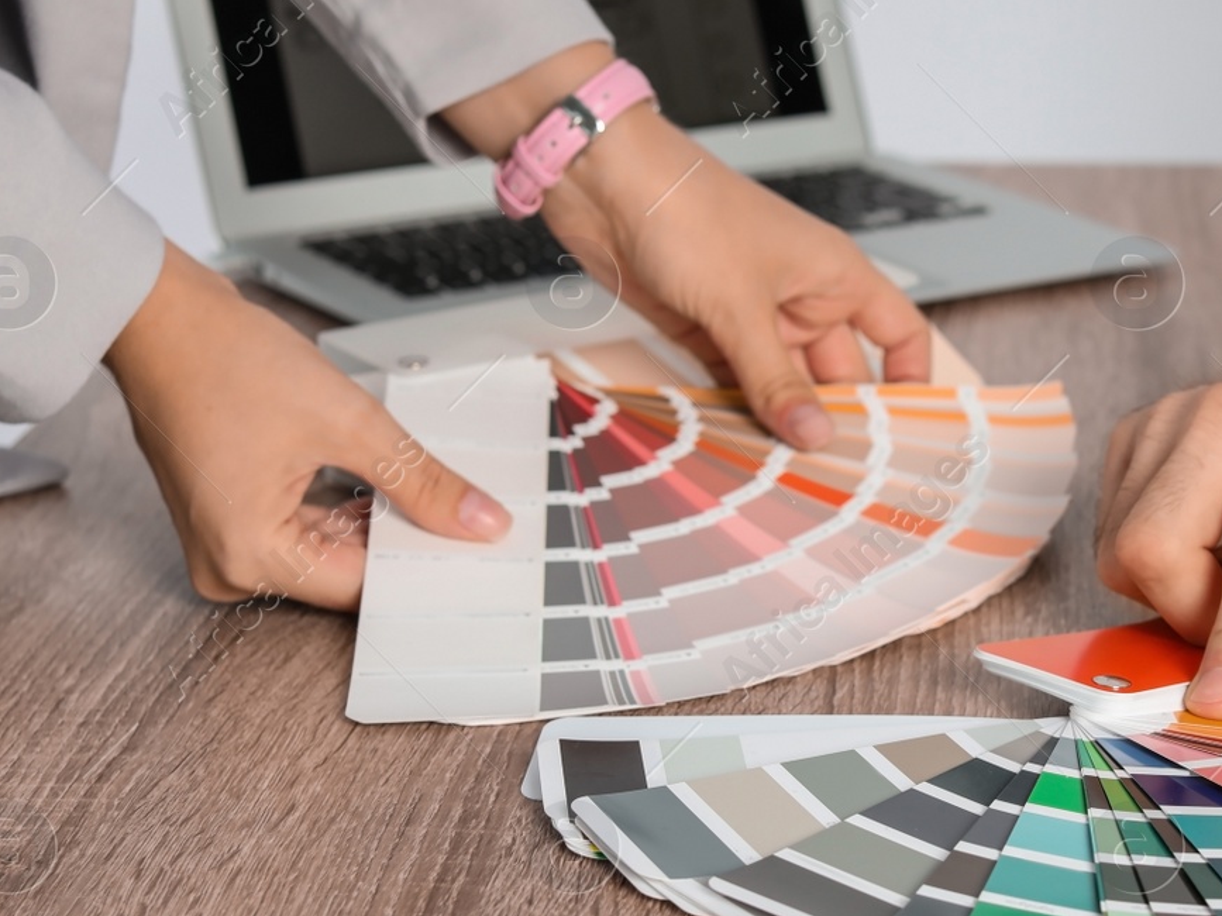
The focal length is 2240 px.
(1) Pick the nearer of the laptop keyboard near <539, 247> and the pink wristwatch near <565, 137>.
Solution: the pink wristwatch
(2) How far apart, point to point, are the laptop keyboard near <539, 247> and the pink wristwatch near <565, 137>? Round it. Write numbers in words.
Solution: sixteen centimetres
